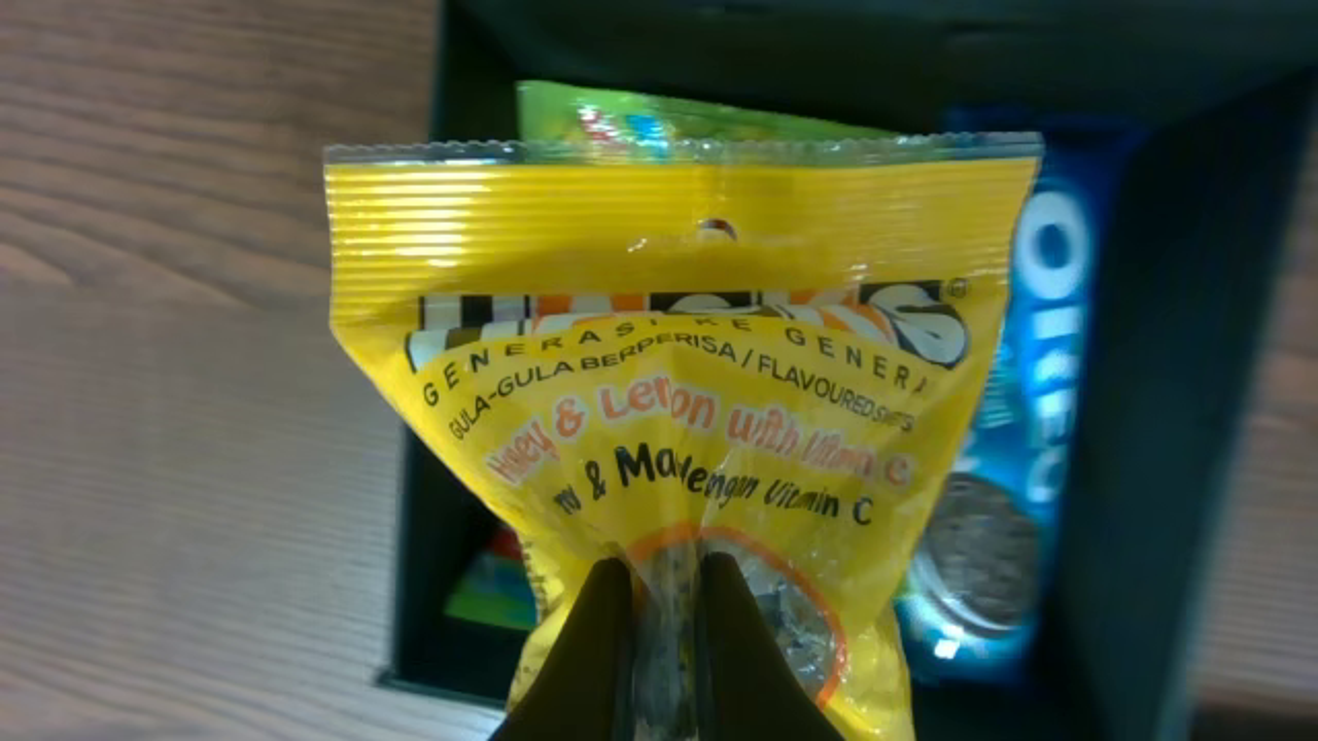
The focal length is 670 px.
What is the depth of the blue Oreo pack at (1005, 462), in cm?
19.6
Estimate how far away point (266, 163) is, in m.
0.249
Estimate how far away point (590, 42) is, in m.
0.176
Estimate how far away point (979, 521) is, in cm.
18.8
